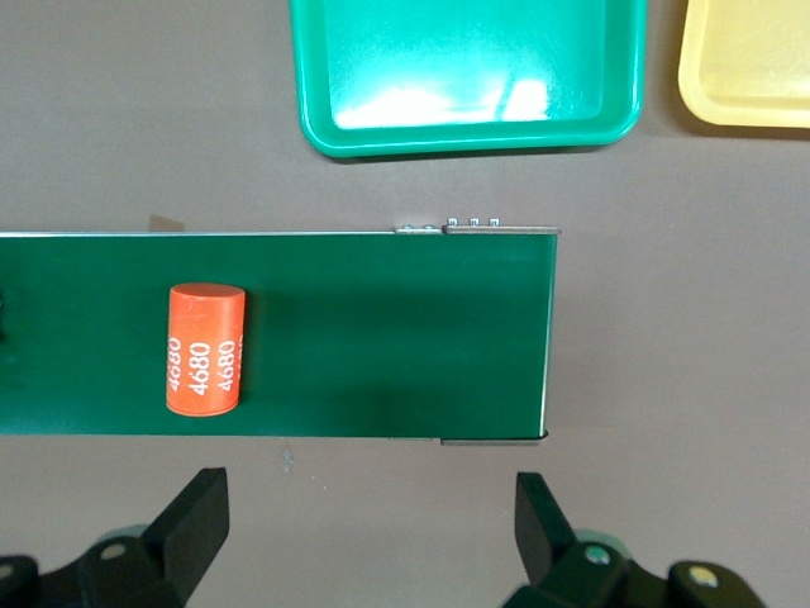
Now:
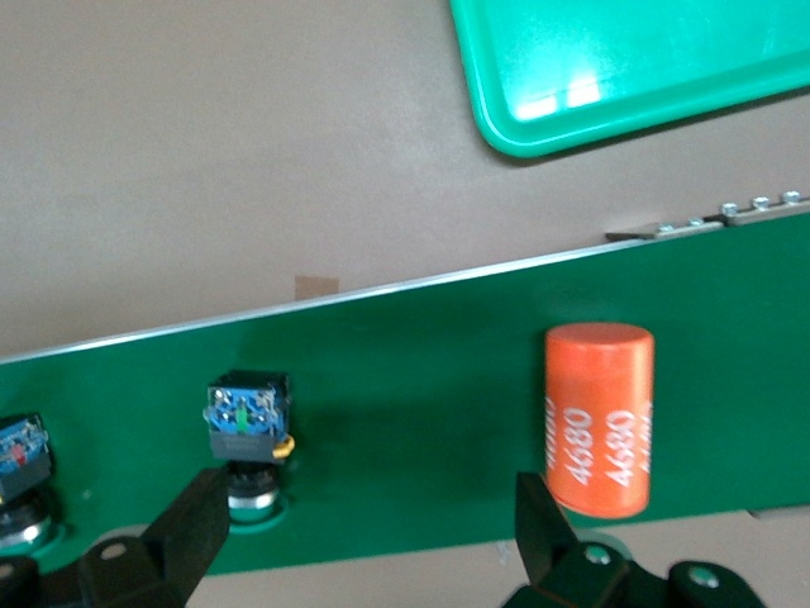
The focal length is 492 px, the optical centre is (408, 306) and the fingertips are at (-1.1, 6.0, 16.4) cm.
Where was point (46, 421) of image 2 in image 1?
out of view
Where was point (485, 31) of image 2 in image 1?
[321, 53]
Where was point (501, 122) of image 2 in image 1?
[319, 127]
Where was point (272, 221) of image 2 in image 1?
[137, 166]
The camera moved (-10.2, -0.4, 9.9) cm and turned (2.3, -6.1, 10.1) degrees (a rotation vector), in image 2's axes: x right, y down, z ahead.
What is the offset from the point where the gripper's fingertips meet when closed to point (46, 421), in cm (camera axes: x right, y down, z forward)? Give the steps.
Same point in image 1: out of view, so can't triangulate
Depth: about 28.2 cm
Right of the camera: about -21.1 cm
Down from the camera: about 6.7 cm
Offset = (right, down, depth) - fingertips = (-21.1, 6.7, 28.2) - (-1.1, 6.0, 16.4) = (-20.0, 0.7, 11.8) cm
Between the fingers? no
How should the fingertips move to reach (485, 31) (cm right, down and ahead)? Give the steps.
Same point in image 1: (321, 53)
Lens distortion: small
Corrected for the turn = (321, 53) rotated by (-2.3, 6.1, -10.1) degrees = (336, 95)
Disparity in x = 336 - 485 = -149 px
Pixels from centre = 336 - 408 = -72 px
Depth = (focal length * move right - pixels from centre * move ahead) / disparity = (492 * (-10.2) - (-72) * 9.9) / (-149) = (-5018.4 - (-712.8)) / (-149) = -4305.6 / (-149) = 28.9 cm
Right of the camera: about 4.6 cm
Down from the camera: about -16.3 cm
Offset = (right, down, depth) - fingertips = (4.6, -16.3, 28.9) - (-1.1, 6.0, 16.4) = (5.7, -22.3, 12.5) cm
Between the fingers? no
